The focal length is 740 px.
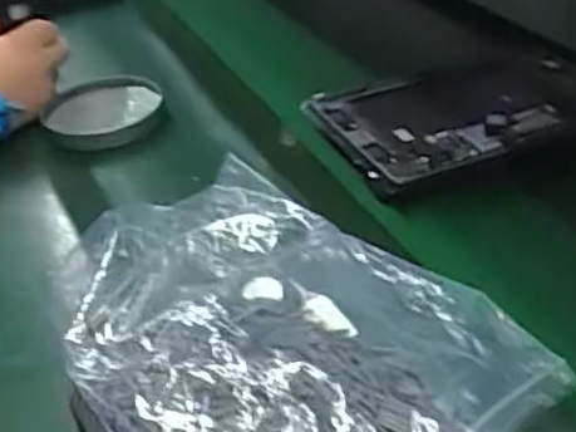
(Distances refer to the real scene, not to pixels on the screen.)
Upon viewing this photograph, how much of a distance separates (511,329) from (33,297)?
31.5 centimetres

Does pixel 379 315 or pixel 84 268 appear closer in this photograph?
pixel 379 315

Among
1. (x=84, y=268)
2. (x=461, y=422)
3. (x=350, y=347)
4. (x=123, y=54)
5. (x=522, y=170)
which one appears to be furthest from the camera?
(x=123, y=54)

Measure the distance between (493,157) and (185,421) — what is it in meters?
0.34

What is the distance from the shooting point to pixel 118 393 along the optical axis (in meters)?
0.40

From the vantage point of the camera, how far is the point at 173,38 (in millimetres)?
858

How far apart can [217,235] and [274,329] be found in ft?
0.40

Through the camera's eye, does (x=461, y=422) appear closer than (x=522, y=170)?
Yes

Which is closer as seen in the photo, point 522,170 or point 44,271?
point 44,271

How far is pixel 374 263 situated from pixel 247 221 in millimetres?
103

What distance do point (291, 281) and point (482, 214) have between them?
9.59 inches

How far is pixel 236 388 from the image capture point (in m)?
0.39

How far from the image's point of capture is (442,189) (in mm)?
598

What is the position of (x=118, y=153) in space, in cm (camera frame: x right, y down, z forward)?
(-15.3, -5.6, 67.4)

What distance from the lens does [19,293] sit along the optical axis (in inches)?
20.41

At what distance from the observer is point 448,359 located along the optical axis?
40.6 cm

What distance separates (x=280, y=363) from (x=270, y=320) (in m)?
0.05

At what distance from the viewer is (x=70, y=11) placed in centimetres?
91.9

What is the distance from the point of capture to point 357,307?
451mm

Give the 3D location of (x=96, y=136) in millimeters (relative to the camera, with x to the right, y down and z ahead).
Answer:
(-171, -71, 667)

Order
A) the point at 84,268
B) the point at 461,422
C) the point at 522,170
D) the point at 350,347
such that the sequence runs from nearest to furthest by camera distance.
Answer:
the point at 461,422, the point at 350,347, the point at 84,268, the point at 522,170

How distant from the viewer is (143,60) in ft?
2.91

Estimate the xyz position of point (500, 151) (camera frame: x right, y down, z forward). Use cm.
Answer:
(17.2, -5.2, 59.5)
